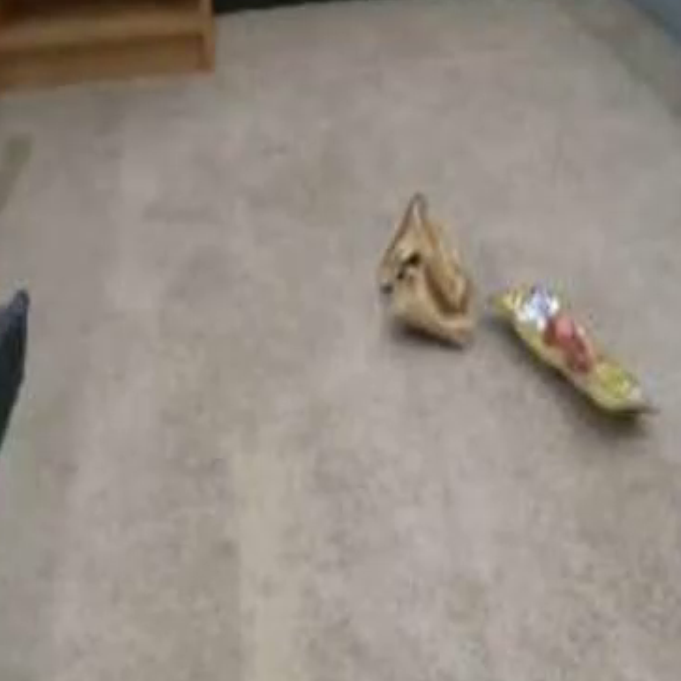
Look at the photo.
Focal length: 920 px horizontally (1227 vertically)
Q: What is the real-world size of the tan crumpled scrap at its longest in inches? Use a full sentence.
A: End to end, the tan crumpled scrap spans about 5.2 inches.
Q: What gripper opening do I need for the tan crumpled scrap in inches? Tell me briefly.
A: Edge to edge, the tan crumpled scrap spans 3.0 inches.
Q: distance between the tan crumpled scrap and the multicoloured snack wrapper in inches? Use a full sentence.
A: The actual distance between the tan crumpled scrap and the multicoloured snack wrapper is close to 6.3 inches.
